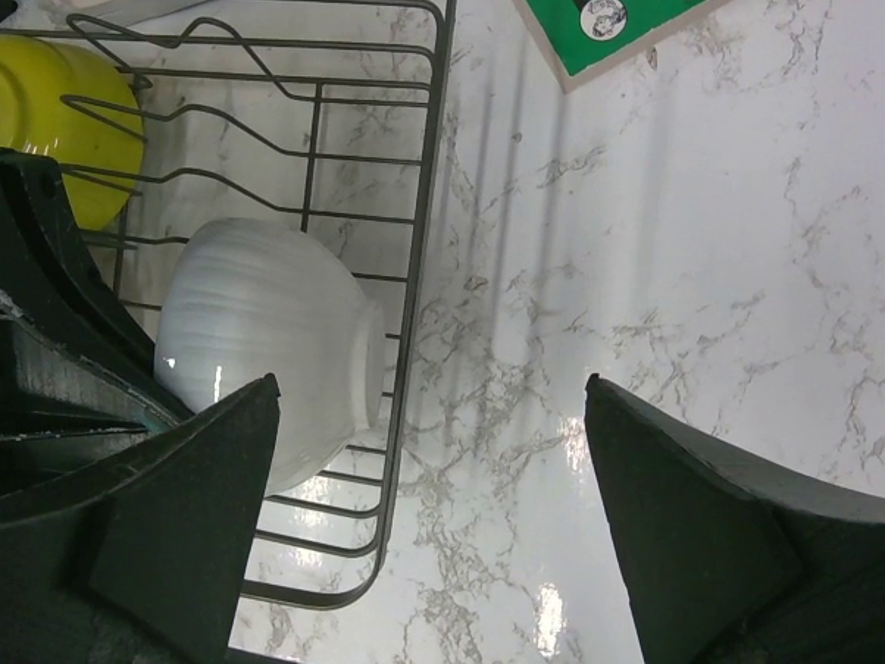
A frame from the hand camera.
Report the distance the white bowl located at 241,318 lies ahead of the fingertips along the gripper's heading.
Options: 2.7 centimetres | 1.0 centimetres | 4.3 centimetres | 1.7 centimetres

4.3 centimetres

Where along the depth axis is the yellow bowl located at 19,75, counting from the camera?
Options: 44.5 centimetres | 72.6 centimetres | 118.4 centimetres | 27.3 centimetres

27.3 centimetres

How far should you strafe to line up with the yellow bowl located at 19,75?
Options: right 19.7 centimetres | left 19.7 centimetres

left 19.7 centimetres

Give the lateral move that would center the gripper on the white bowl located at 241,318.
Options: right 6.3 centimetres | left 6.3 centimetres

left 6.3 centimetres

